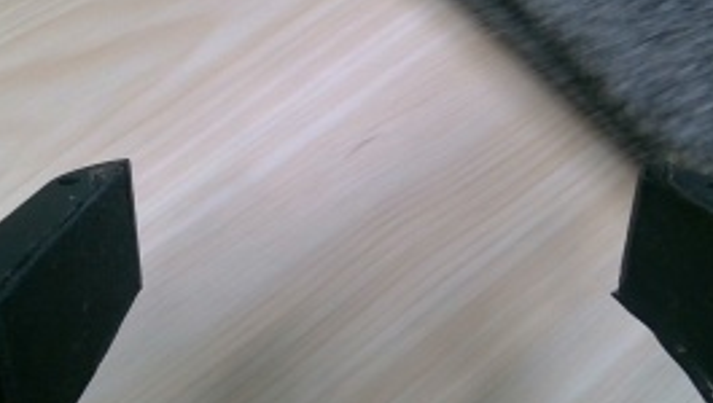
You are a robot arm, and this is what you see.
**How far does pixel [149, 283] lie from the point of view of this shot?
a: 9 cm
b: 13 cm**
b

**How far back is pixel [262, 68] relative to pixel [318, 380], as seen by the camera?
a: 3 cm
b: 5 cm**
a

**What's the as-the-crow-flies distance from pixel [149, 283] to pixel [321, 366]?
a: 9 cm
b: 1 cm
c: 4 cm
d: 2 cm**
c

